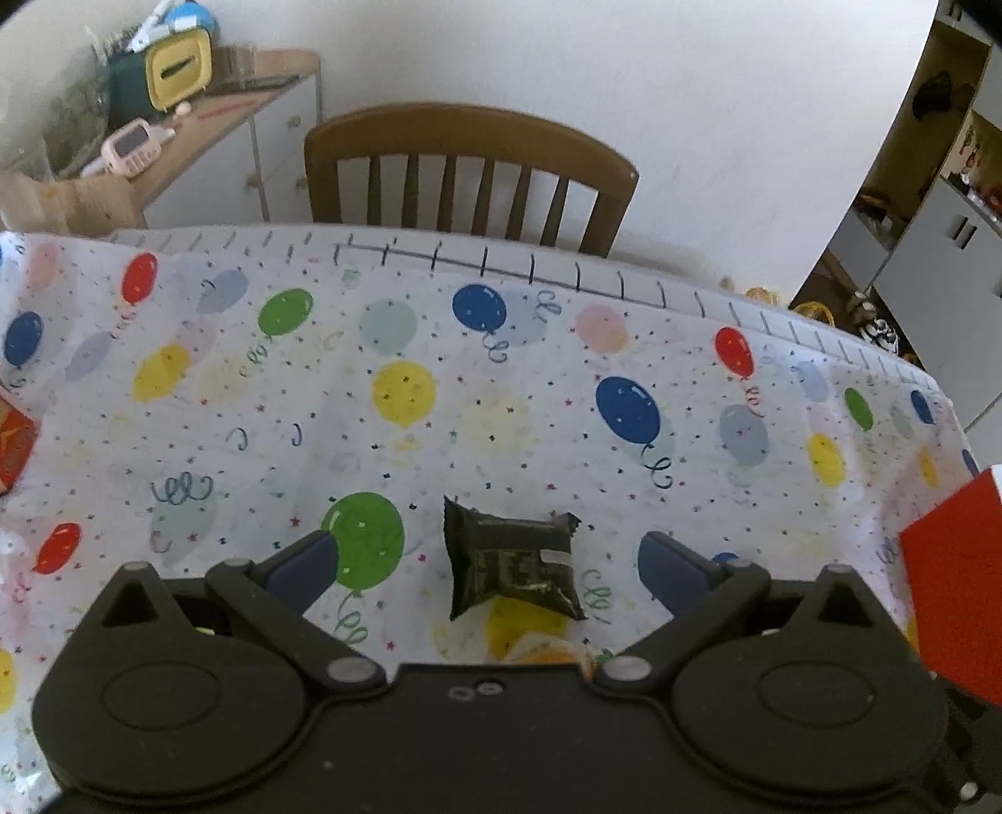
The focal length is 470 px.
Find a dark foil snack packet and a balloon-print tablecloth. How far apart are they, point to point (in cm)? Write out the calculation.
Dark foil snack packet: pixel (511, 567), depth ≈ 19.3 cm
Balloon-print tablecloth: pixel (439, 389), depth ≈ 28.0 cm
Offset in the image plane ≈ 9.2 cm
Depth offset = 28.0 - 19.3 = 8.7 cm
Total distance = √(offset in the image plane² + depth offset²) = √(9.2² + 8.7²) = 12.7 cm
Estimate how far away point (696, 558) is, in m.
0.11
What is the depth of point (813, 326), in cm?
39.6
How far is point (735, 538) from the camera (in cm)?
24.9
